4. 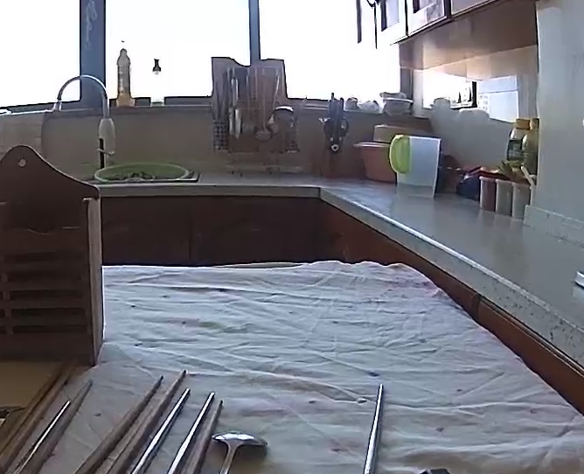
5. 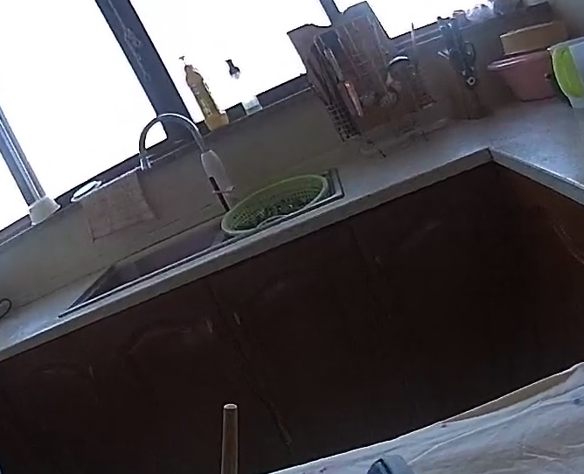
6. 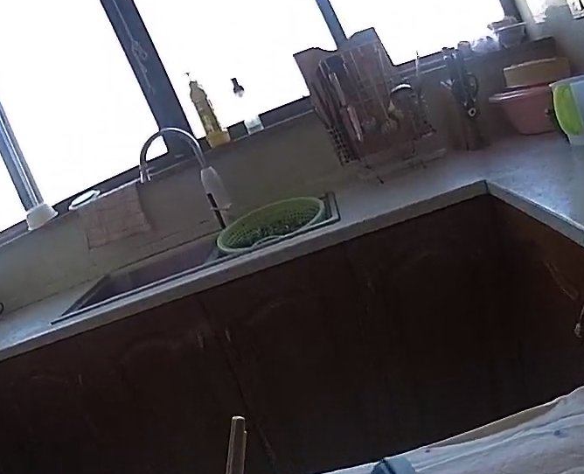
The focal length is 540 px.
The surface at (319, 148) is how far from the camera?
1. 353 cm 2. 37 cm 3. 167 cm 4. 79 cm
3.
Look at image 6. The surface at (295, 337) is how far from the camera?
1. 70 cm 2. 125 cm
2.
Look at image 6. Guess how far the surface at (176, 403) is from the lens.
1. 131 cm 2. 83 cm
1.
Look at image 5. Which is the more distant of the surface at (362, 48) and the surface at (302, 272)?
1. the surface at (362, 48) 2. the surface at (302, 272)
1.
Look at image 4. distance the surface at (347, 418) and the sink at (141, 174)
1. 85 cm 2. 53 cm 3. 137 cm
3.
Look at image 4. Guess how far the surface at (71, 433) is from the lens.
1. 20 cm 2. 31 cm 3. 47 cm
2.
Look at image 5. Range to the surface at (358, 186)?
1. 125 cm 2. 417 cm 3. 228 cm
1.
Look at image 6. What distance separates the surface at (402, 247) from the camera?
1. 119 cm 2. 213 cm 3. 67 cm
1.
